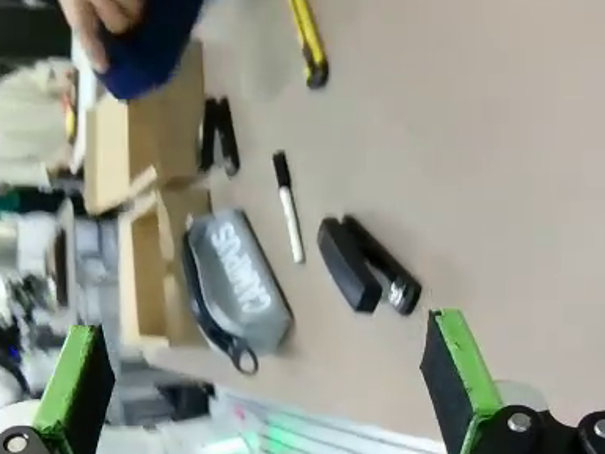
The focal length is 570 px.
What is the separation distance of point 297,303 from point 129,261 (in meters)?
0.46

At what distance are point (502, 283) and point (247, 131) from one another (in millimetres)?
452

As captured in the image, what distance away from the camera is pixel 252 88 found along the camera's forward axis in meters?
0.73

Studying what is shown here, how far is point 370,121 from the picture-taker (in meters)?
0.52

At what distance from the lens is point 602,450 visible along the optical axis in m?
0.09

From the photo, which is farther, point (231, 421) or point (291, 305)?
point (231, 421)

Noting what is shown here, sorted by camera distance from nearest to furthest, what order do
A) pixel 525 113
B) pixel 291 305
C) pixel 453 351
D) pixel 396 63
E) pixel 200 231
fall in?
pixel 453 351 → pixel 525 113 → pixel 396 63 → pixel 291 305 → pixel 200 231

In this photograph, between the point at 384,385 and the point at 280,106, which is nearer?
the point at 384,385

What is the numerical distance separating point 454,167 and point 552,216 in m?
0.10

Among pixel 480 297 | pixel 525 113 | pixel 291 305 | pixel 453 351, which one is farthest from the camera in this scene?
pixel 291 305

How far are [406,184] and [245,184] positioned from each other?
32.6 centimetres

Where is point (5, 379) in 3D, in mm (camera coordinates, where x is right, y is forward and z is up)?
(-633, 1095, -344)

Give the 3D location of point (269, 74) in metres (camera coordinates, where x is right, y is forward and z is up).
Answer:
(-0.039, 0.690, 0.189)

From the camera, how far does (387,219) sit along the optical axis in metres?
0.50

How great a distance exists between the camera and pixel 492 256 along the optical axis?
39.6cm

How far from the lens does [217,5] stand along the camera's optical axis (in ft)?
2.75

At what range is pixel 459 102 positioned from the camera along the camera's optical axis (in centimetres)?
41.7

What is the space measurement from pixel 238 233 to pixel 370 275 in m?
0.30

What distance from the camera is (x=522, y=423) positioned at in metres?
0.10

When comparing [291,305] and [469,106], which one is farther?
[291,305]

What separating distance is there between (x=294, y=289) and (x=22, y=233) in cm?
555.0

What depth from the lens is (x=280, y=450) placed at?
967mm

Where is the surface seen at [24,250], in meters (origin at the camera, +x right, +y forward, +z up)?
(-2.838, 5.383, -0.277)
